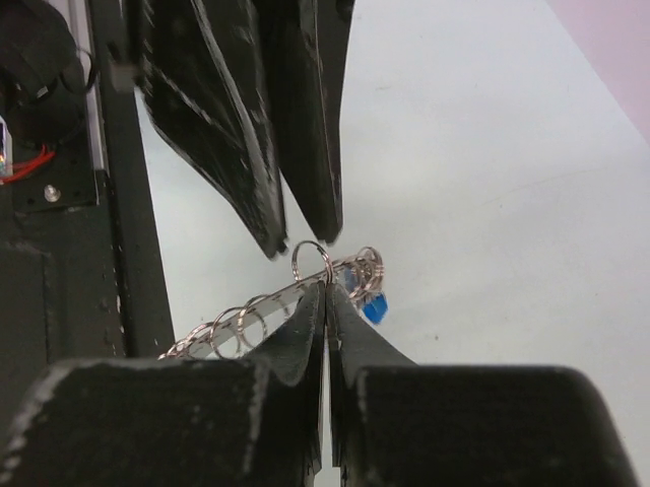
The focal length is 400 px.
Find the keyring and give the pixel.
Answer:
(244, 323)

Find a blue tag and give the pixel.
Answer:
[374, 307]

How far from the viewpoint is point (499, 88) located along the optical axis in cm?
58.4

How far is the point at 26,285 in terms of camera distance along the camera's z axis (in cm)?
35.7

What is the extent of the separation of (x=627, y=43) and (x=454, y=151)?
0.342 m

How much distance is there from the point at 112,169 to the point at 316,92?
1.222ft

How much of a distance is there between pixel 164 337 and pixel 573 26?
0.781 m

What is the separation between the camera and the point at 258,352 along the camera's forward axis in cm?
8.3

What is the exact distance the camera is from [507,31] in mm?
643

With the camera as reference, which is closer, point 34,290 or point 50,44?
point 50,44

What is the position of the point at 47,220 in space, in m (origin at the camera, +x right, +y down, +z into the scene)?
(-0.276, -0.025, 0.383)

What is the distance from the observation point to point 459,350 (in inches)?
16.23

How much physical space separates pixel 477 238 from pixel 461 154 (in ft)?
0.400

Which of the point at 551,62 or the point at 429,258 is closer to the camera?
the point at 429,258

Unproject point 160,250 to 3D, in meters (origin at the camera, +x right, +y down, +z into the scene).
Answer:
(-0.170, 0.004, 0.398)

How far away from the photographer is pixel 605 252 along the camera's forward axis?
0.496 meters

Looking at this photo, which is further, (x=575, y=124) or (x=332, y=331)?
(x=575, y=124)

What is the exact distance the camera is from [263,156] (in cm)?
12.2

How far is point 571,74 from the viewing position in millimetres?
626
